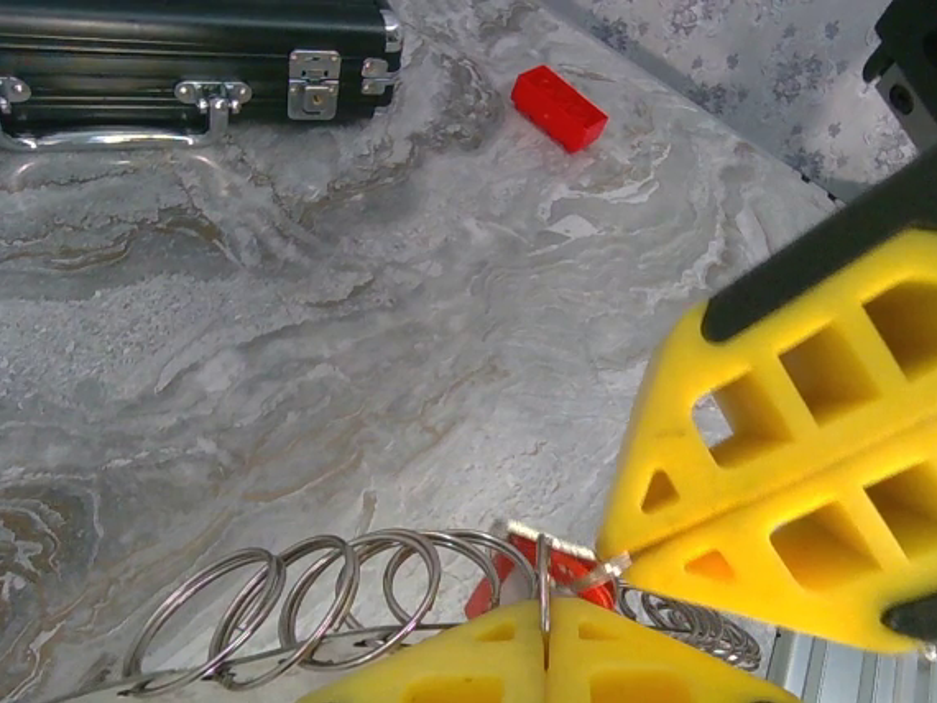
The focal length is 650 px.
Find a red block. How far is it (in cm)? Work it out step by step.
Location: (544, 97)
Edge pixels: (519, 76), (593, 138)
Span in pixels = sqrt((593 - 519)**2 + (138 - 76)**2) = 97 px
Real span ~ 6.8 cm
Depth = focal length * real span / span in pixels = 650 * 6.8 / 97 = 45.6 cm
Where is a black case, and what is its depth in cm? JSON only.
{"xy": [117, 61], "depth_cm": 29.5}
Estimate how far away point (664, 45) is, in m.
0.610
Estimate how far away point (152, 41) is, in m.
0.296
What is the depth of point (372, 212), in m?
0.365
